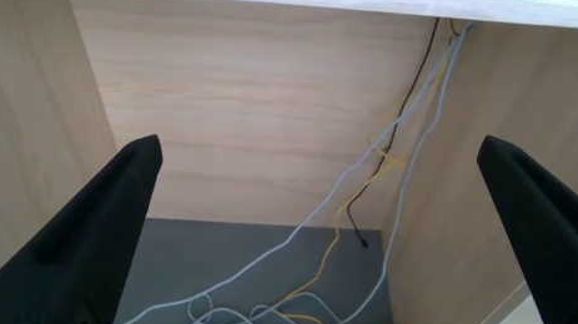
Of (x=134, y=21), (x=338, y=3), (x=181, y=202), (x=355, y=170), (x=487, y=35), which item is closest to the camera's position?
(x=338, y=3)

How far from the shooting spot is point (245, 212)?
3.877 ft

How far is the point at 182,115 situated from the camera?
3.063 feet

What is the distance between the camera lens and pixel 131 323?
39.97 inches

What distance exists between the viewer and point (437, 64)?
0.798 metres

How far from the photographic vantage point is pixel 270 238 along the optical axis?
116.8cm

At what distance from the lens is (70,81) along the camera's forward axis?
2.527 feet

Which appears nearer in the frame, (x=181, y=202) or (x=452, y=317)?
(x=452, y=317)

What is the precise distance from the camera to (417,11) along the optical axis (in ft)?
0.895

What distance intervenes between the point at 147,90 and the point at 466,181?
2.170 ft

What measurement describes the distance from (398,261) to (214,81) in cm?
62.7

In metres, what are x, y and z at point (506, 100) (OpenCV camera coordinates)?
(0.327, -0.092, 0.613)

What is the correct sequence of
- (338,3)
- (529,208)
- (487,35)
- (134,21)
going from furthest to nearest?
1. (134,21)
2. (487,35)
3. (338,3)
4. (529,208)

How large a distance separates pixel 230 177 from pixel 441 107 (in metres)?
0.545

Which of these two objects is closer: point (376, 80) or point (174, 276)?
point (376, 80)

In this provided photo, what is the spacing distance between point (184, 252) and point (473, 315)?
2.458 feet

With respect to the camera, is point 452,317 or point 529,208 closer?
point 529,208

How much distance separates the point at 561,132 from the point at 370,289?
2.366ft

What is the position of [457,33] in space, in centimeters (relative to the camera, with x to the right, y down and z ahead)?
(30.2, -23.0, 73.2)

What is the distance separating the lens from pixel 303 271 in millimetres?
1115

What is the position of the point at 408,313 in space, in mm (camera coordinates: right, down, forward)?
(280, 355, 949)

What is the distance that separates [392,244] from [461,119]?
452 mm

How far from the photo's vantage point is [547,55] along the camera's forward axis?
52.8 cm
